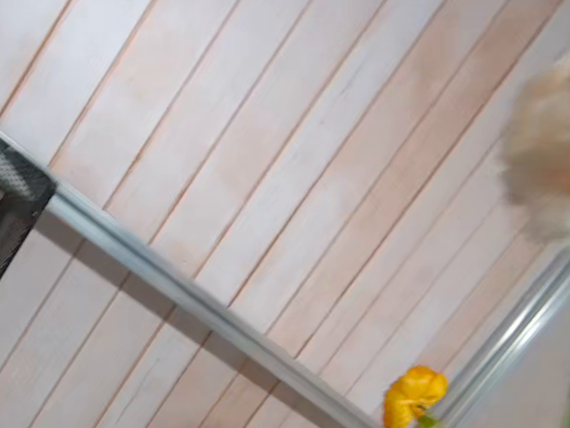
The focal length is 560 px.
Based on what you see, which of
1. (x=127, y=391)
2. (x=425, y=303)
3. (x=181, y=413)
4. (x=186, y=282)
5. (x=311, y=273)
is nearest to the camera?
(x=186, y=282)

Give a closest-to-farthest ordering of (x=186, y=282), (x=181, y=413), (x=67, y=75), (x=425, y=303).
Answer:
(x=67, y=75)
(x=186, y=282)
(x=181, y=413)
(x=425, y=303)

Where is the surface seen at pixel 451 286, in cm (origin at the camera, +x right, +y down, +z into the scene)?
(22.1, 10.4, 91.0)

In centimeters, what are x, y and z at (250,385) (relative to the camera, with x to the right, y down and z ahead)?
(-4.6, 21.6, 75.6)

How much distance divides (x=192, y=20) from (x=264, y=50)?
0.301 ft

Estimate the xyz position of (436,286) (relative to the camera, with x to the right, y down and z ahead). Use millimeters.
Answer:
(198, 103, 894)

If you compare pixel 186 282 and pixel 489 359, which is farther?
pixel 489 359

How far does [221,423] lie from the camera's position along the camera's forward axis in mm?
742

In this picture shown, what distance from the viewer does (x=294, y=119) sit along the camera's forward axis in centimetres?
69.7

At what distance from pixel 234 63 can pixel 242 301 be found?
262mm

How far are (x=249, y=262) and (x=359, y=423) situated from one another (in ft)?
0.925

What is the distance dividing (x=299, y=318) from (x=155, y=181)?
0.922 ft

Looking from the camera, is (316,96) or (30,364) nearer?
(30,364)

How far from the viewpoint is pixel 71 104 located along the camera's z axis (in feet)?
1.749

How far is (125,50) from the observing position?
558 millimetres

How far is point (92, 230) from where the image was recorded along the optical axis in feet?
1.724

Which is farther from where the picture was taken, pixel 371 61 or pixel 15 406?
pixel 371 61

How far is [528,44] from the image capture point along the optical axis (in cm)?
86.1

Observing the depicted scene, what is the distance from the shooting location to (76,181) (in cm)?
55.1

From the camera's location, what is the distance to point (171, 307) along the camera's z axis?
25.80 inches

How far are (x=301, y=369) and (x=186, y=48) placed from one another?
38.4 centimetres

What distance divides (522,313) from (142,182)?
0.633m

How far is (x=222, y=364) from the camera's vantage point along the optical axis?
720mm
